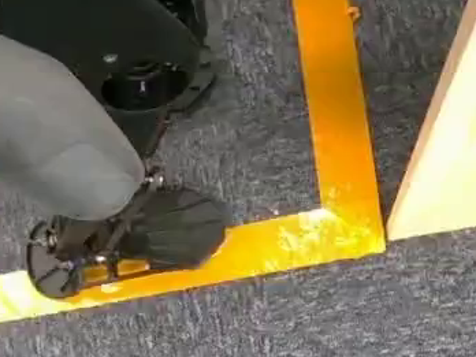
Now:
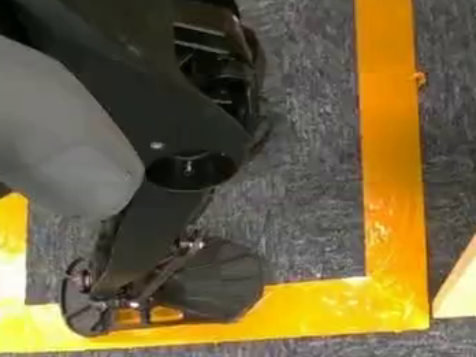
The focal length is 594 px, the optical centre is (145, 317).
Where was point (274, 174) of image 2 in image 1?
[223, 119]
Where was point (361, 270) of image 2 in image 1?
[317, 202]
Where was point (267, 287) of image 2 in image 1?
[228, 230]
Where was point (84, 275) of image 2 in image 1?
[47, 236]
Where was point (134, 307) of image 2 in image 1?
[101, 261]
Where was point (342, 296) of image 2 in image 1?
[301, 229]
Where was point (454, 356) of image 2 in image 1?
[412, 274]
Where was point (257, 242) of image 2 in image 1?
[214, 187]
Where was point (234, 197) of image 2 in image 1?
[187, 146]
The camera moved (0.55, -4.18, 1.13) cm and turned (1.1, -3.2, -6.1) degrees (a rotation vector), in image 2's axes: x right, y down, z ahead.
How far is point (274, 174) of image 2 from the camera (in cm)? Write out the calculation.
Same point in image 1: (223, 119)
Lens distortion: small
Corrected for the turn = (223, 119) rotated by (-1.1, 3.2, 6.1) degrees = (277, 141)
Shift in y = 141 - 174 = -33 px
Pixels from centre = 141 - 317 = -176 px
Depth = (focal length * move down - pixels from centre * move ahead) / shift = (594 * (-4.18) - (-176) * 1.13) / (-33) = (-2482.92 - (-198.88)) / (-33) = -2284.04 / (-33) = 69.2 cm
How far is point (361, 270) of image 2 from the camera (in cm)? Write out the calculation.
Same point in image 1: (317, 202)
Lens distortion: small
Corrected for the turn = (317, 202) rotated by (-1.1, 3.2, 6.1) degrees = (364, 233)
Shift in y = 233 - 270 = -37 px
Pixels from centre = 233 - 317 = -84 px
Depth = (focal length * move down - pixels from centre * move ahead) / shift = (594 * (-4.18) - (-84) * 1.13) / (-37) = (-2482.92 - (-94.92)) / (-37) = -2388 / (-37) = 64.5 cm
